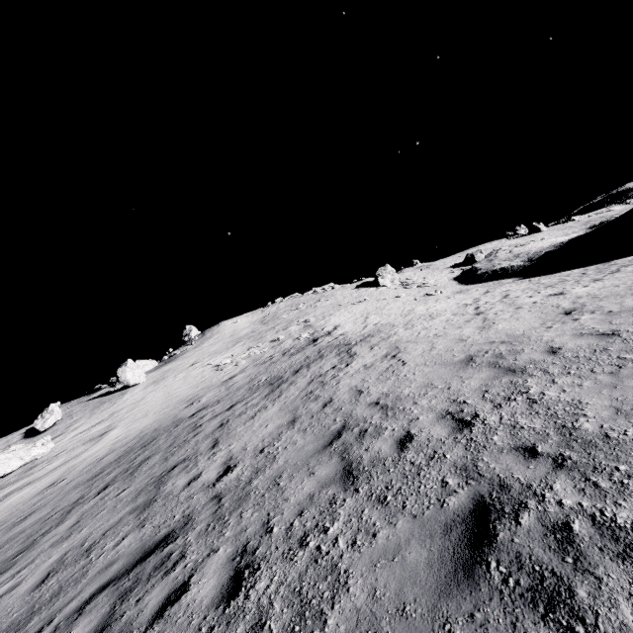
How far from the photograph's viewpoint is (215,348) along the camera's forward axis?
36.8m

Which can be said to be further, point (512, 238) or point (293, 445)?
point (512, 238)

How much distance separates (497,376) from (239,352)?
86.0 feet

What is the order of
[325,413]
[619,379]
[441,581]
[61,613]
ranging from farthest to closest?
[325,413]
[61,613]
[619,379]
[441,581]

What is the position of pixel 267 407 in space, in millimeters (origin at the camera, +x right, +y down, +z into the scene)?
(-1796, 3356, 11609)

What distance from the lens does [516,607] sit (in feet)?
7.85

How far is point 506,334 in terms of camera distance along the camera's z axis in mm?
9531

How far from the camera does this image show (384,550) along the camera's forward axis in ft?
11.7

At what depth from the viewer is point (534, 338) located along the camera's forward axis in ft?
26.8

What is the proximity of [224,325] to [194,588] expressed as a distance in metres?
50.5

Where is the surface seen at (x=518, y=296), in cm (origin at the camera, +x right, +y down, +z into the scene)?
(1097, -110, 1717)

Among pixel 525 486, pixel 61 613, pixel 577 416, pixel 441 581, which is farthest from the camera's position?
pixel 61 613

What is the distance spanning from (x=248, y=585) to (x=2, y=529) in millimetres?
13325

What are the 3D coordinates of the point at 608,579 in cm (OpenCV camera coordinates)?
(214, 192, 231)

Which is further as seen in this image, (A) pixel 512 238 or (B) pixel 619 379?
(A) pixel 512 238

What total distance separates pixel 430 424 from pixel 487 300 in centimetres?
1633

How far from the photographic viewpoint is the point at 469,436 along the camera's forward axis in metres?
4.95

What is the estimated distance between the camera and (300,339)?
27.9 m

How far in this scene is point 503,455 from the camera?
418cm

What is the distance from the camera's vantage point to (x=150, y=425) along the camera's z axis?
675 inches

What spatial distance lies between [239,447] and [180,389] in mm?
17126

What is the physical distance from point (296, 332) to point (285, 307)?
2188cm

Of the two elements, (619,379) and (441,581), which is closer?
(441,581)
